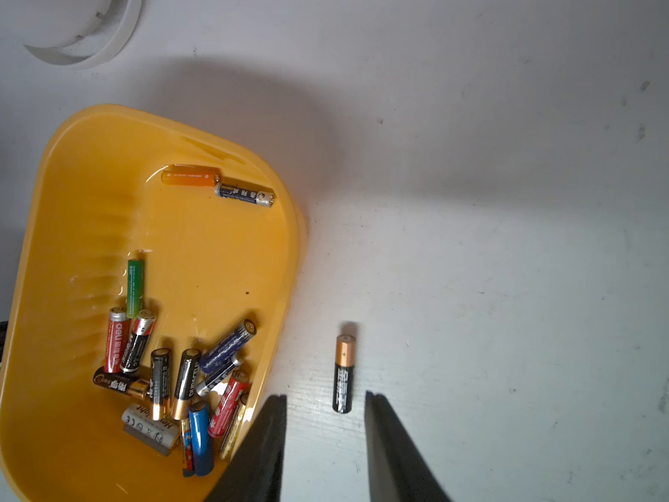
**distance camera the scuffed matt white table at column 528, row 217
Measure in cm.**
around 18.4 cm

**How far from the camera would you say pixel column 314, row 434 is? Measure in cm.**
around 20.9 cm

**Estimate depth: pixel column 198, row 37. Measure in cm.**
around 20.3 cm

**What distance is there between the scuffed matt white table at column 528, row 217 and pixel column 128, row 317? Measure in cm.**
around 29.8 cm

